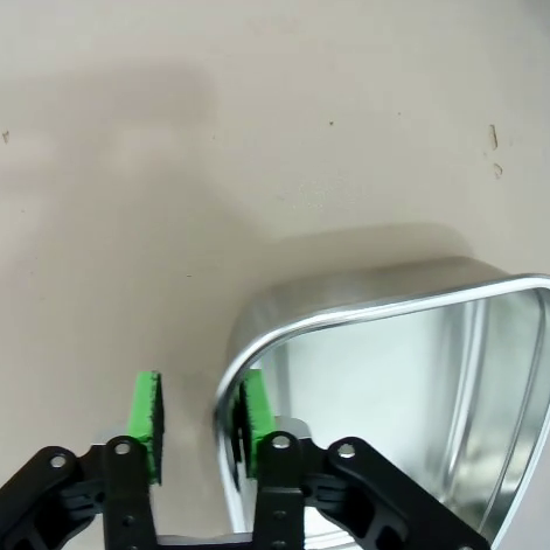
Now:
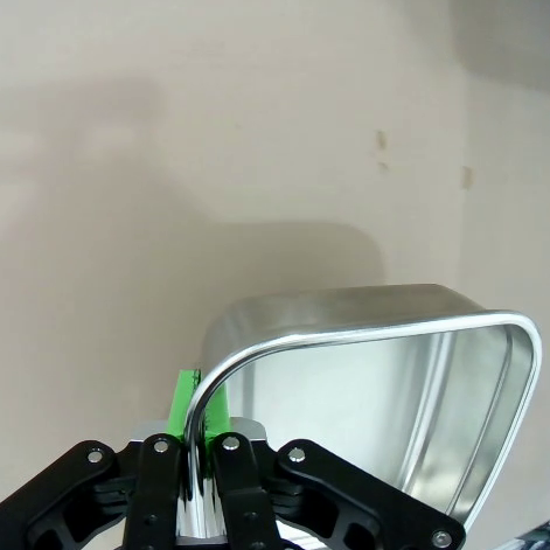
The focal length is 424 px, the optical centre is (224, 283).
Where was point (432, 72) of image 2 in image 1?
[541, 55]
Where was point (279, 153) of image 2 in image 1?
[386, 158]
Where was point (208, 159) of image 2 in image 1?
[298, 169]
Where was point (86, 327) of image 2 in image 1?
hidden
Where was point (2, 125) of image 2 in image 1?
[17, 140]
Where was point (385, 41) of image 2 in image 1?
[492, 16]
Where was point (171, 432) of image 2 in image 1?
on the gripper
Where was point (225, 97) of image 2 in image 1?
[316, 87]
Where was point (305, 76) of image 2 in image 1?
[410, 58]
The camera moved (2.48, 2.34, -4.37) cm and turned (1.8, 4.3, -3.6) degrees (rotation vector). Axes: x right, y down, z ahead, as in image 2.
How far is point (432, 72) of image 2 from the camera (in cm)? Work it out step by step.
Match in image 1: (541, 55)
Lens distortion: too large to triangulate
Estimated depth ≈ 18.3 cm
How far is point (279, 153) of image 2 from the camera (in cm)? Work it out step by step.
Match in image 1: (386, 158)
Lens distortion: too large to triangulate
Estimated depth ≈ 19.2 cm
